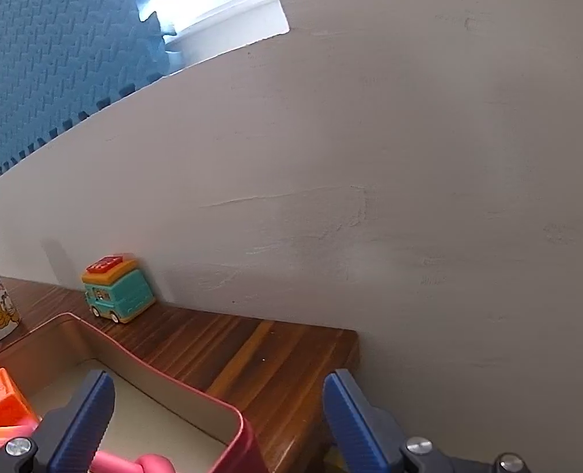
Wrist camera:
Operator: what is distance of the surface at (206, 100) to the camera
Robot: 24.4 centimetres
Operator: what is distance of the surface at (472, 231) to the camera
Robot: 20.0 centimetres
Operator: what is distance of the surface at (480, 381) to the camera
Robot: 23.1 centimetres
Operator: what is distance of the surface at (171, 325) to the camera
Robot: 33.1 centimetres
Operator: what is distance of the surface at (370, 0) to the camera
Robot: 16.8 centimetres
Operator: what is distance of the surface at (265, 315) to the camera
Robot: 31.0 centimetres
